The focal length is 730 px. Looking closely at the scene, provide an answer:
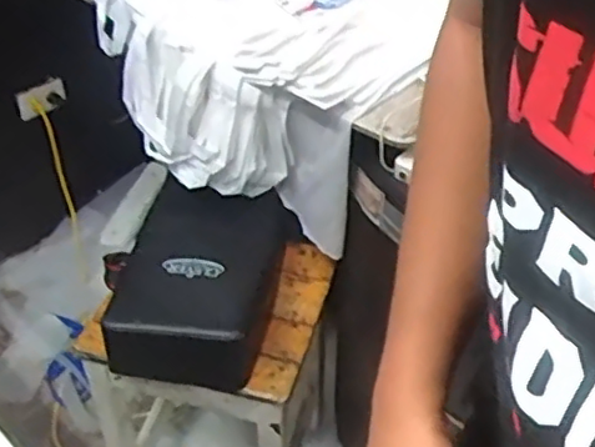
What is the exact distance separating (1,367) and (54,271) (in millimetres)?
350

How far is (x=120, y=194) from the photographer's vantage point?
1914mm

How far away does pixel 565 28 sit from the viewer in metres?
0.217

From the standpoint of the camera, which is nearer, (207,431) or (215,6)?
(215,6)

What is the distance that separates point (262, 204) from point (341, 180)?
160 mm

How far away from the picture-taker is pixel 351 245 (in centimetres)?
105.5

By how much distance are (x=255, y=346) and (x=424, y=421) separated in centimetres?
66.8

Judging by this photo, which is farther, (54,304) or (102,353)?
(54,304)

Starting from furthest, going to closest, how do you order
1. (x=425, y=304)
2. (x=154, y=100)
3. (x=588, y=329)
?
1. (x=154, y=100)
2. (x=425, y=304)
3. (x=588, y=329)

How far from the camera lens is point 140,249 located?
1.072m

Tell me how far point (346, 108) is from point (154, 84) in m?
0.294

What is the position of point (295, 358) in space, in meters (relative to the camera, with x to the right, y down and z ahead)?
(-0.004, 0.191, 1.036)

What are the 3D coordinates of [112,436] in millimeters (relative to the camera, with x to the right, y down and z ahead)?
(-296, 342, 1179)

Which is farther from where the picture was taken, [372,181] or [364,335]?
[364,335]

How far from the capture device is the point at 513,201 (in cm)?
26.0

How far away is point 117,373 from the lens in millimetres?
1019

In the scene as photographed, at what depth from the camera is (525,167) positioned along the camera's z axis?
25.1 cm

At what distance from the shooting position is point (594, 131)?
21.8 centimetres

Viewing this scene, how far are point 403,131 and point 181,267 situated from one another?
1.191ft

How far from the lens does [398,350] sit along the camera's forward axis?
0.408m

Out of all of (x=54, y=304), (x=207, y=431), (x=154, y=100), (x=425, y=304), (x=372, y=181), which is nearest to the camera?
(x=425, y=304)

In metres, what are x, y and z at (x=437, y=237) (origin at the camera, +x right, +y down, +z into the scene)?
(0.077, 0.008, 0.405)

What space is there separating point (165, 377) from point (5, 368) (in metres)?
0.702
